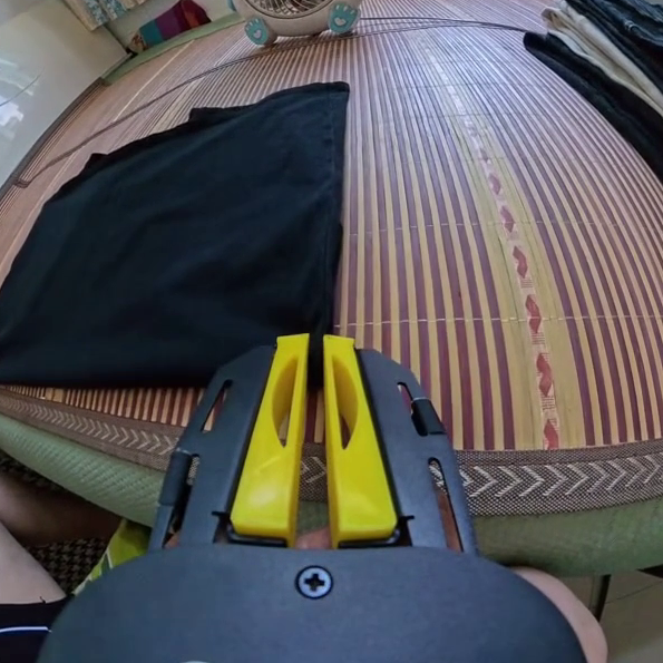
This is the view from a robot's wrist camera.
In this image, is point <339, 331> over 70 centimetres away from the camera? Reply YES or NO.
NO
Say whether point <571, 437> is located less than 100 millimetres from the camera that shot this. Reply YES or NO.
NO
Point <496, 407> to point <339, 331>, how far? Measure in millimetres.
164 millimetres
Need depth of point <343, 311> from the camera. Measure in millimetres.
321 millimetres
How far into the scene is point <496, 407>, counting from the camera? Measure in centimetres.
24.4 centimetres
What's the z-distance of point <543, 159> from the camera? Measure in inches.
13.1 inches
